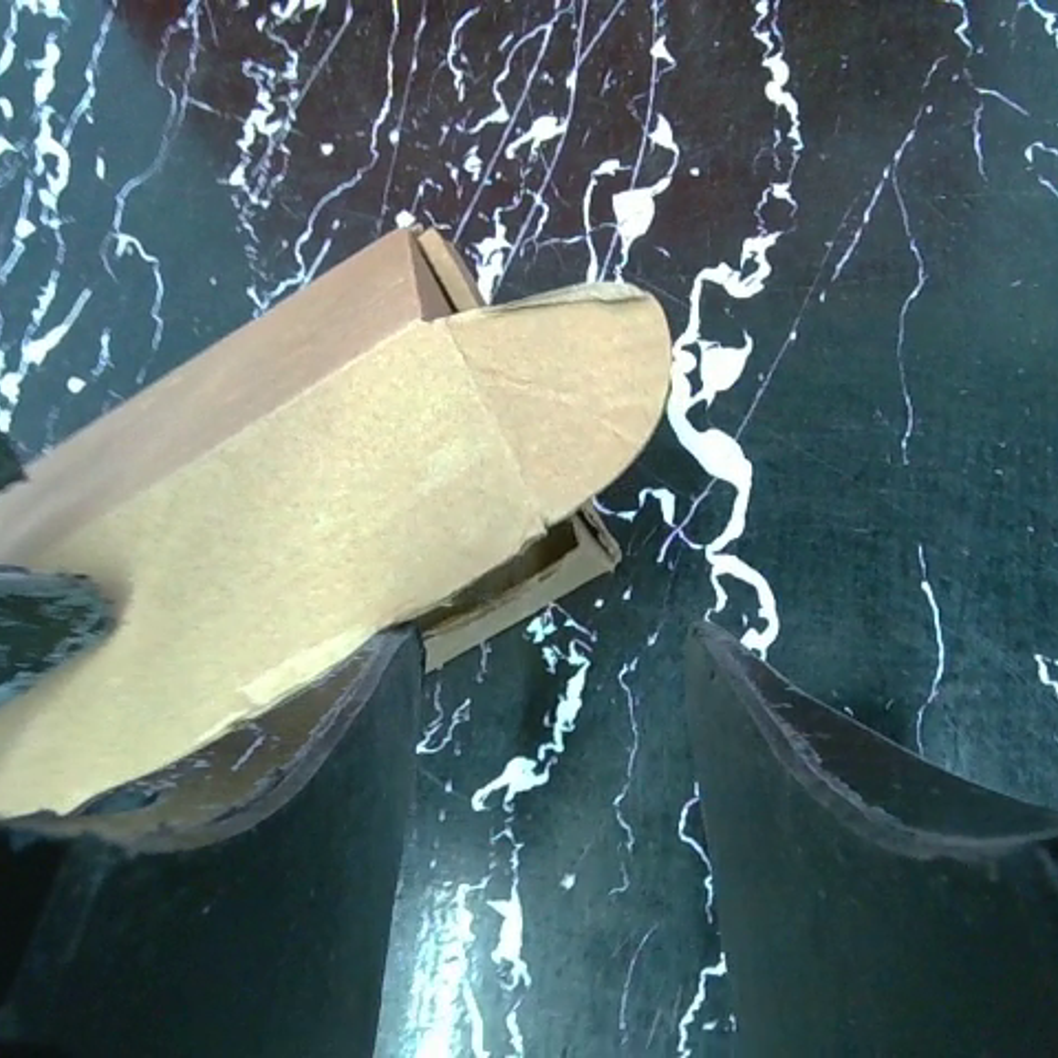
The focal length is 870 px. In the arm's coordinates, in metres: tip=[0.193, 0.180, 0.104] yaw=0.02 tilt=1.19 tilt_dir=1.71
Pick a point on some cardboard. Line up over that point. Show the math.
Cardboard: at (309, 490)
Where the gripper would land: (663, 706)
Offset right in the image ≈ -0.035 m
Offset up in the image ≈ 0.026 m
Image right, in the arm's axes = (cos(yaw), sin(yaw)) = (cos(0.02), sin(0.02)) = (1.000, 0.020)
Image up, in the arm's axes = (-sin(yaw), cos(yaw)) = (-0.020, 1.000)
Move = offset right × image right + offset up × image up = -0.035 × (1.000, 0.020) + 0.026 × (-0.020, 1.000) = (-0.036, 0.025) m
Target = tip + move = (0.193, 0.180) + (-0.036, 0.025) = (0.157, 0.205) m
Length of the move = √((-0.036)² + 0.025²) = 0.044 m
Lined up before moving (within 0.02 m)? 0.044 ≥ 0.02, so no
